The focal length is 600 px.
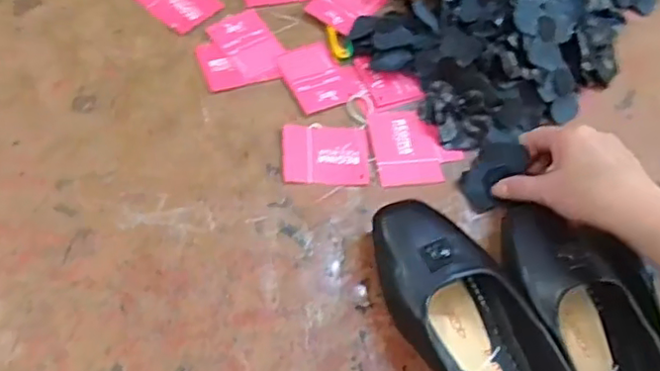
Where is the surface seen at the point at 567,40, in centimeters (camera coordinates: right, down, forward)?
(20.4, -12.5, 57.0)

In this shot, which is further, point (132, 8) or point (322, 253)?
point (132, 8)

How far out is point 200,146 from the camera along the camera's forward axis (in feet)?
1.693

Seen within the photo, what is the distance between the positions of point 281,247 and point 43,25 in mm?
318

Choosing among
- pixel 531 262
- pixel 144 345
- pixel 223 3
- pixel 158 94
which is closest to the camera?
pixel 144 345

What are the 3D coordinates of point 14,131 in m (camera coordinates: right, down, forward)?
(-0.269, -0.047, 0.488)

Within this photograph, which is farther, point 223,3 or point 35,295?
point 223,3

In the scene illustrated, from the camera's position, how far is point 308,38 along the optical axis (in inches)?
23.03

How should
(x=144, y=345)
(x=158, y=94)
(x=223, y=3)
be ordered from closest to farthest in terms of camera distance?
(x=144, y=345), (x=158, y=94), (x=223, y=3)

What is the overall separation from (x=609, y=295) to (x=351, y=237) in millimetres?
202

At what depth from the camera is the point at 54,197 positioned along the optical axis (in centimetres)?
47.0

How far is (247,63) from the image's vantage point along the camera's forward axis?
563mm

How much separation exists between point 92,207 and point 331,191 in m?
0.199

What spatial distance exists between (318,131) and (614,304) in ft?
0.894

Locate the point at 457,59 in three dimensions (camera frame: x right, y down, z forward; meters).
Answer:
(0.108, -0.108, 0.553)

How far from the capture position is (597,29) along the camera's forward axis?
1.997 ft

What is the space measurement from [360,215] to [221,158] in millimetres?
129

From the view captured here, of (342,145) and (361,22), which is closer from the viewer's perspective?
(342,145)

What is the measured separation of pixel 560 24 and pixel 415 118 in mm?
142

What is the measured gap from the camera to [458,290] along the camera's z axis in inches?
19.01

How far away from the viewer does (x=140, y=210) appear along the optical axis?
47.5 centimetres

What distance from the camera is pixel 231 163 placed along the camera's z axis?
517 mm

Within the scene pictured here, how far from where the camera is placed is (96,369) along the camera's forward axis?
40.9 cm
